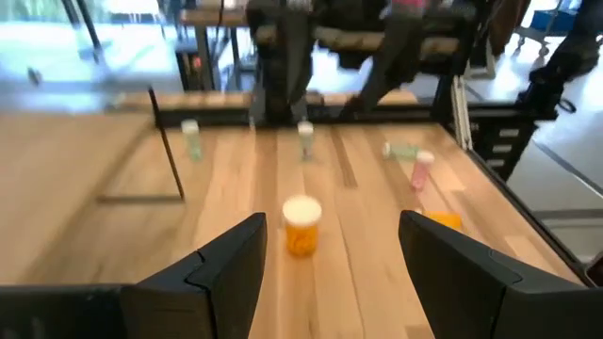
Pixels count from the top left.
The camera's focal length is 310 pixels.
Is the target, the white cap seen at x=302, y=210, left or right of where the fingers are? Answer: Left
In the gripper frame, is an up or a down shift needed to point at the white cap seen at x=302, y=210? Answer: Down
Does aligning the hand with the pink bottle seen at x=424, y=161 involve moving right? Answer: Yes
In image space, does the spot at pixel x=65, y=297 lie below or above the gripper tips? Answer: Below
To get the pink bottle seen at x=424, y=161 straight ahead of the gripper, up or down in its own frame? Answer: Down
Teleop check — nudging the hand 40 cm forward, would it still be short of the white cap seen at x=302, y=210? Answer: No
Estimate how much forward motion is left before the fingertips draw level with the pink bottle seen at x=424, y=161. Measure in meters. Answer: 0.347 m
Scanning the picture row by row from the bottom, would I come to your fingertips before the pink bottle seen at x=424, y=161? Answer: Yes
